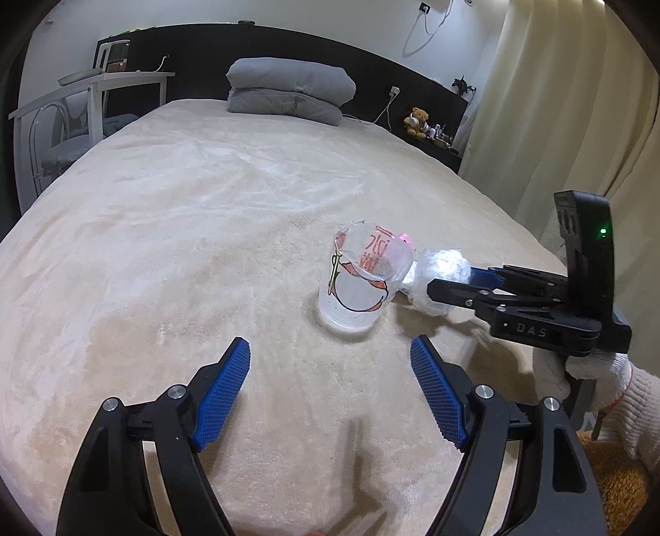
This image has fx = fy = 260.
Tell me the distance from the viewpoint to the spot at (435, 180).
approximately 30.1 in
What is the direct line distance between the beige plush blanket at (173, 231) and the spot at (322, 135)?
approximately 30.0 in
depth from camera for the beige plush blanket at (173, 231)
approximately 9.6 in
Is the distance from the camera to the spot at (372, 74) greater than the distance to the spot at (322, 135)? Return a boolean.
true
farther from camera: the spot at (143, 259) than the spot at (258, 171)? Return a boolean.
false
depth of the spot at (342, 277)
approximately 7.4 in
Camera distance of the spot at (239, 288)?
approximately 8.4 in
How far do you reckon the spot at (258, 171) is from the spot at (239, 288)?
approximately 11.3 in
